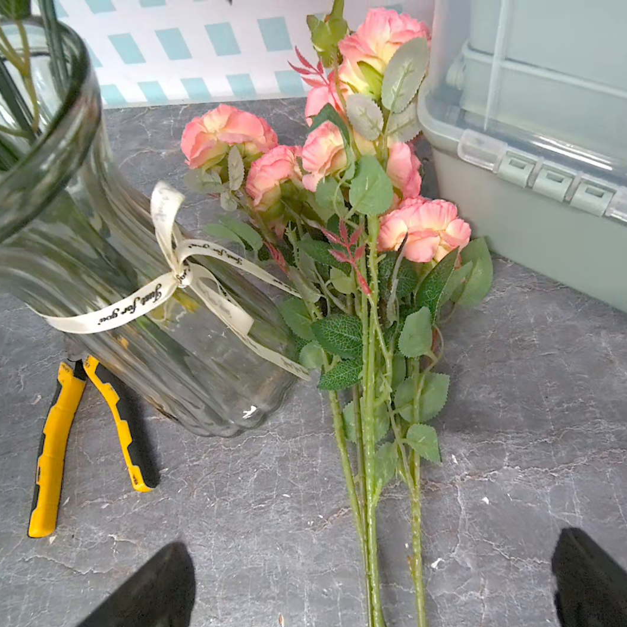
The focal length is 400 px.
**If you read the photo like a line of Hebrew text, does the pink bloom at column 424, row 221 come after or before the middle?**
Before

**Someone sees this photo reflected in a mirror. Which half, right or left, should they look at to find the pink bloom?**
Left

